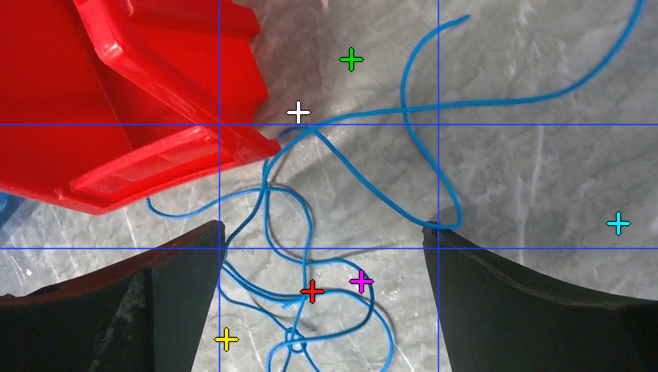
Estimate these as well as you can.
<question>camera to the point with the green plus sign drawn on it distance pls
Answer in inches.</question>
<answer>5.6 inches</answer>
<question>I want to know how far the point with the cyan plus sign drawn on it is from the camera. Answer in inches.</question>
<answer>5.0 inches</answer>
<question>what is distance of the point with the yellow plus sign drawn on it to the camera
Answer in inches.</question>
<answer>8.8 inches</answer>
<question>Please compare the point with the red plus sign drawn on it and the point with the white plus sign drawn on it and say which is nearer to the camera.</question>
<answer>the point with the white plus sign drawn on it</answer>
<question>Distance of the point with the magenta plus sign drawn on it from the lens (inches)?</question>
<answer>6.8 inches</answer>
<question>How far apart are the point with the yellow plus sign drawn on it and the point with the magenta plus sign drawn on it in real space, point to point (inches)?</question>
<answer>4.4 inches</answer>
